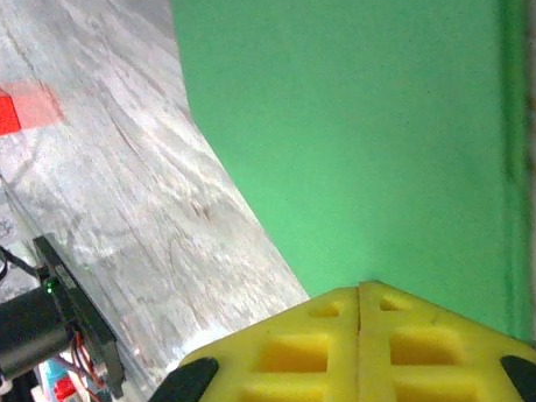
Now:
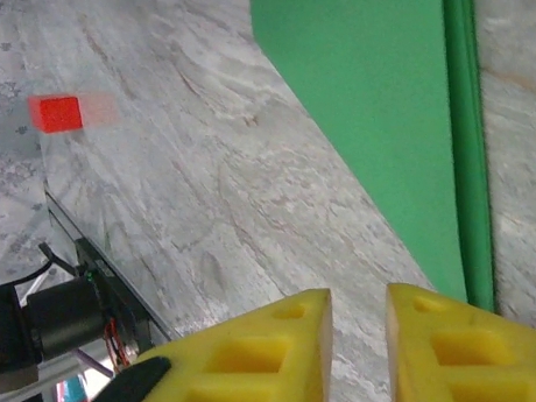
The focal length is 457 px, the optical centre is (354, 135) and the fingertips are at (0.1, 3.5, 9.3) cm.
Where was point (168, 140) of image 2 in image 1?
[110, 185]
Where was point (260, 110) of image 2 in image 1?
[210, 204]
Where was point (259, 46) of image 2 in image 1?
[200, 131]
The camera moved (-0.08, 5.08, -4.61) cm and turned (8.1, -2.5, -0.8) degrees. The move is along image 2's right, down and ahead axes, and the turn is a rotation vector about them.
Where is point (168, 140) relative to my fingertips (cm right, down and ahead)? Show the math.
In image 1: (110, 185)
Lens distortion: small
Corrected for the turn = (110, 185) rotated by (-8.1, 2.5, 0.8) degrees = (128, 247)
Shift in y = 247 − 140 = 107 px
Pixels from centre = 247 − 135 = 112 px
Depth = (focal length × move down − pixels from centre × move ahead) ÷ shift = (457 × 5.08 − 112 × (-4.61)) ÷ 107 = (2321.56 − (-516.32)) ÷ 107 = 2837.88 ÷ 107 = 26.5 cm
Right of the camera = (x − centre x) × depth ÷ focal length = (168 − 354) × 26.5 ÷ 457 = -10.8 cm
Down from the camera = (y − centre y) × depth ÷ focal length = (140 − 135) × 26.5 ÷ 457 = 0.3 cm
Offset = (right, down, depth) − fingertips = (-10.8, 0.3, 26.5) − (0.1, 3.5, 9.3) = (-10.9, -3.2, 17.2) cm
Is that point where the fingertips would close? no
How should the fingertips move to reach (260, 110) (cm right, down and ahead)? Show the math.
In image 1: (210, 204)
Lens distortion: small
Corrected for the turn = (210, 204) rotated by (-8.1, 2.5, 0.8) degrees = (226, 269)
Shift in y = 269 − 110 = 159 px
Pixels from centre = 269 − 135 = 134 px
Depth = (focal length × move down − pixels from centre × move ahead) ÷ shift = (457 × 5.08 − 134 × (-4.61)) ÷ 159 = (2321.56 − (-617.74)) ÷ 159 = 2939.3 ÷ 159 = 18.5 cm
Right of the camera = (x − centre x) × depth ÷ focal length = (260 − 354) × 18.5 ÷ 457 = -3.8 cm
Down from the camera = (y − centre y) × depth ÷ focal length = (110 − 135) × 18.5 ÷ 457 = -1.0 cm
Offset = (right, down, depth) − fingertips = (-3.8, -1.0, 18.5) − (0.1, 3.5, 9.3) = (-3.9, -4.5, 9.2) cm
Is that point where the fingertips would close? no
